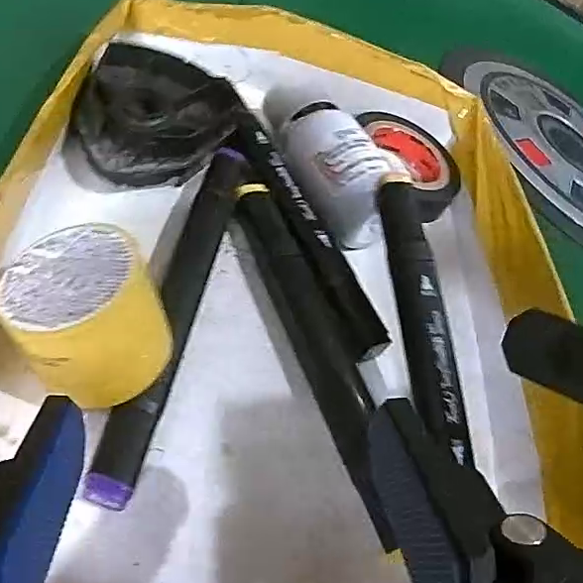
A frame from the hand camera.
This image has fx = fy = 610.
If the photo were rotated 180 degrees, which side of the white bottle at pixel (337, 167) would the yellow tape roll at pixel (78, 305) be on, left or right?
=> right
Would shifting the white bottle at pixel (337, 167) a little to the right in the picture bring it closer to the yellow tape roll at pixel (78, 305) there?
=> no
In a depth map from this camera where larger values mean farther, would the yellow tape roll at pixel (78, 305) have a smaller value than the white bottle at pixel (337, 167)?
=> yes
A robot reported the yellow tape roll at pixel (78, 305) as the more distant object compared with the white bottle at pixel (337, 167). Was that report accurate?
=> no
